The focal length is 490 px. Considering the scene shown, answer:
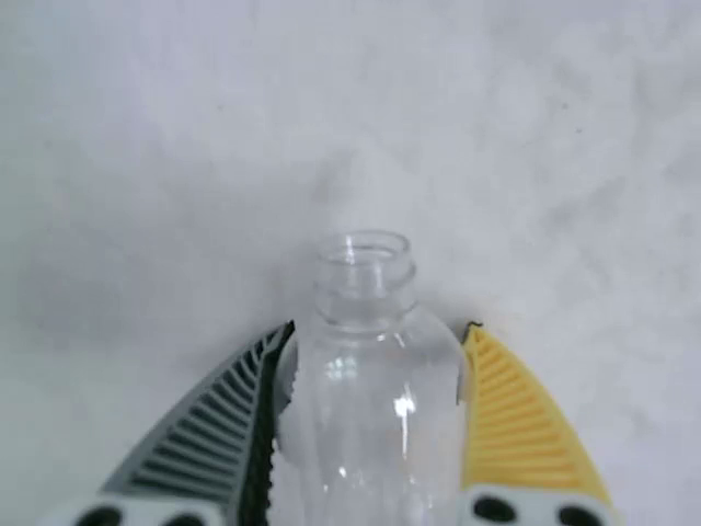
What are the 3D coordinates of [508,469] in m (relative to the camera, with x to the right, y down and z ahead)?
(0.032, 0.041, 0.101)

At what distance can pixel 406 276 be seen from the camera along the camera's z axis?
123 mm

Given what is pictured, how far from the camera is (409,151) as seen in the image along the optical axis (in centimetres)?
10.8

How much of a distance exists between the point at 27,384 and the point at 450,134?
0.401 ft

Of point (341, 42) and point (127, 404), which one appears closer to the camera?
point (341, 42)

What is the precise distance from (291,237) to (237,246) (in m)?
0.013

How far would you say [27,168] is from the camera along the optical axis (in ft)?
0.355

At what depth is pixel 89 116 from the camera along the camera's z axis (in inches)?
4.11

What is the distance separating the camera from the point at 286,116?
0.345 feet

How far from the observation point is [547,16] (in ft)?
0.326

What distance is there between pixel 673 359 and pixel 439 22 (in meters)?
0.103

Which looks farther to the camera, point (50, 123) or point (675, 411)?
point (675, 411)

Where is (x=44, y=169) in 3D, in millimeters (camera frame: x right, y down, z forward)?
(-67, -21, 108)

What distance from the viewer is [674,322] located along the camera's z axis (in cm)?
12.5

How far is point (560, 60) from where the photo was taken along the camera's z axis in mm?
102

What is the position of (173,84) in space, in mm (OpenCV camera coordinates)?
(-37, -37, 103)

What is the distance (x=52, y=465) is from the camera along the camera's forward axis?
0.138 meters

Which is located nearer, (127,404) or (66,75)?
(66,75)

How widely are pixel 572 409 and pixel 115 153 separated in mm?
130

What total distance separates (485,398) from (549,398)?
0.048 feet
